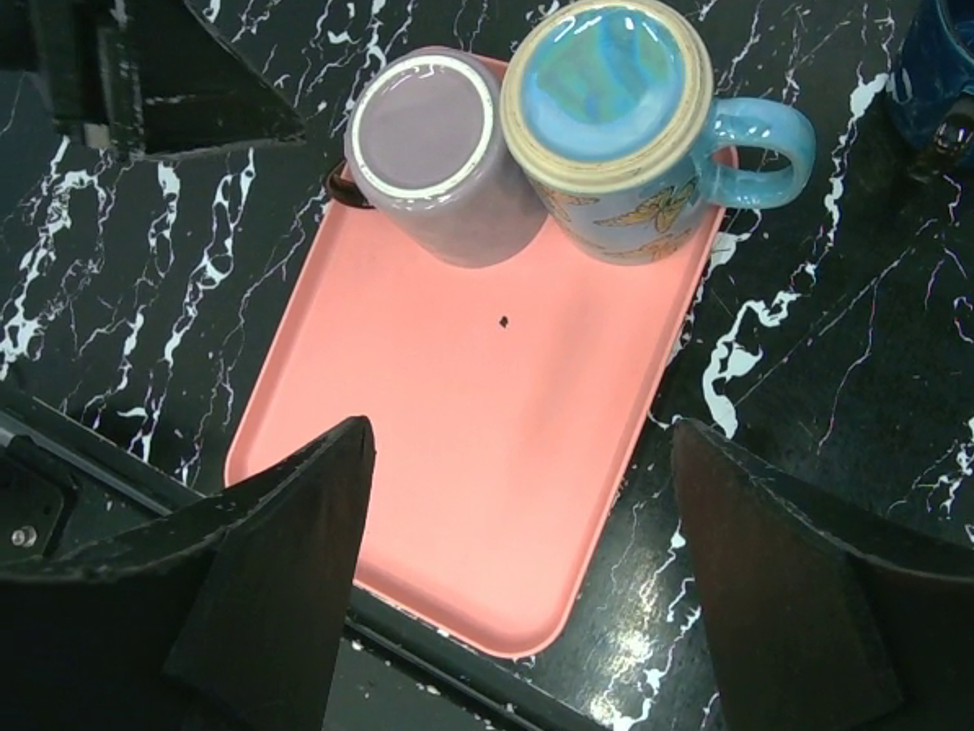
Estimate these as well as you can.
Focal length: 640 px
Is the handle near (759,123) farther from the right or left edge of the photo?
Answer: Left
To make the handle's bounding box enclose the blue mug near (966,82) as well, do you extend it on the right or left side?
Answer: Right
Which way should the camera pan to bring the blue mug to the middle of the frame: right or left?
Answer: Right
